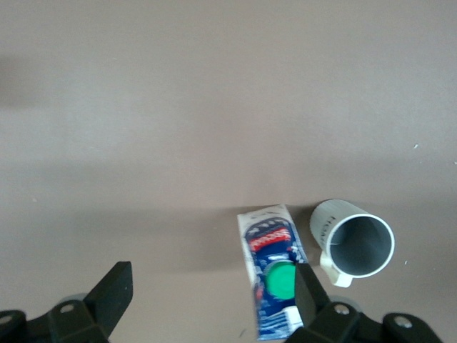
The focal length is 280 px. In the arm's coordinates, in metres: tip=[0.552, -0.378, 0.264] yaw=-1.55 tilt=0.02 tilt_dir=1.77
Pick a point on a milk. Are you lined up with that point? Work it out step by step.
Milk: at (275, 279)
Where the gripper would land: (227, 198)
Offset right in the picture ≈ 0.047 m
Offset up in the picture ≈ -0.038 m
Picture right, in the arm's axes = (cos(yaw), sin(yaw)) = (cos(-1.55), sin(-1.55)) = (0.021, -1.000)
Picture up, in the arm's axes = (-sin(yaw), cos(yaw)) = (1.000, 0.021)
Move = offset right · picture right + offset up · picture up = 0.047 · (0.021, -1.000) + (-0.038) · (1.000, 0.021) = (-0.037, -0.048) m
New position = tip + move = (0.552, -0.378) + (-0.037, -0.048) = (0.515, -0.426) m
Length of the move = √((-0.037)² + (-0.048)²) = 0.061 m
Lined up (within 0.02 m)? 0.061 ≥ 0.02, so no
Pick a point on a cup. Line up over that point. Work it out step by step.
Cup: at (353, 244)
Where the gripper would land: (227, 198)
Offset right in the picture ≈ 0.187 m
Offset up in the picture ≈ -0.066 m
Picture right, in the arm's axes = (cos(yaw), sin(yaw)) = (cos(-1.55), sin(-1.55)) = (0.021, -1.000)
Picture up, in the arm's axes = (-sin(yaw), cos(yaw)) = (1.000, 0.021)
Move = offset right · picture right + offset up · picture up = 0.187 · (0.021, -1.000) + (-0.066) · (1.000, 0.021) = (-0.062, -0.188) m
New position = tip + move = (0.552, -0.378) + (-0.062, -0.188) = (0.490, -0.566) m
Length of the move = √((-0.062)² + (-0.188)²) = 0.198 m
Lined up already (within 0.02 m)? 0.198 ≥ 0.02, so no
